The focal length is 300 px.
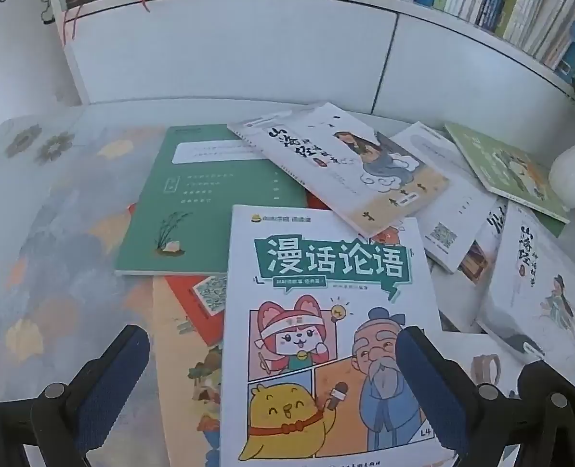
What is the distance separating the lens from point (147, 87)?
392mm

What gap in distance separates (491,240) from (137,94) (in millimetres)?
547

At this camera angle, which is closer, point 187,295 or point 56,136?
point 187,295

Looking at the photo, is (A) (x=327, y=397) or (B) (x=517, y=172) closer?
(A) (x=327, y=397)

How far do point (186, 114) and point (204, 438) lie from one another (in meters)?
0.392

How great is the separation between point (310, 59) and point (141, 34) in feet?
0.806

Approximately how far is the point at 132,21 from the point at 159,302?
381 millimetres

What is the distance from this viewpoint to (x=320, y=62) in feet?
1.192

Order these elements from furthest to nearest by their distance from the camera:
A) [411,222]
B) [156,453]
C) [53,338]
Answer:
1. [411,222]
2. [53,338]
3. [156,453]

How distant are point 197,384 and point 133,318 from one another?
75mm

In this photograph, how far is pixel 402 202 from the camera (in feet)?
0.911

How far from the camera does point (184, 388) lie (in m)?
0.180

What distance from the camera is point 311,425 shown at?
0.165 meters

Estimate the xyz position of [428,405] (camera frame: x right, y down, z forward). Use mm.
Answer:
(45, 53, 73)

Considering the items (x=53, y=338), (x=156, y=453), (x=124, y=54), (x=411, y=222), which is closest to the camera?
(x=156, y=453)

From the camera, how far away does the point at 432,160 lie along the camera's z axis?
34.8 centimetres

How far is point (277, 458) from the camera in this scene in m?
0.152

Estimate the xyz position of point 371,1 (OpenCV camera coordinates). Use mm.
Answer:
(111, -292, 276)

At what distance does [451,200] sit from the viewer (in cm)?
30.1

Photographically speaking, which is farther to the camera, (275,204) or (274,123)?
(274,123)

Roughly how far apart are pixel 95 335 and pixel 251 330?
13.0 centimetres

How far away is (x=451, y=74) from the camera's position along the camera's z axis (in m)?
0.345

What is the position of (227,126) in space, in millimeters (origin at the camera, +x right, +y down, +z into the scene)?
(-72, -132, 342)
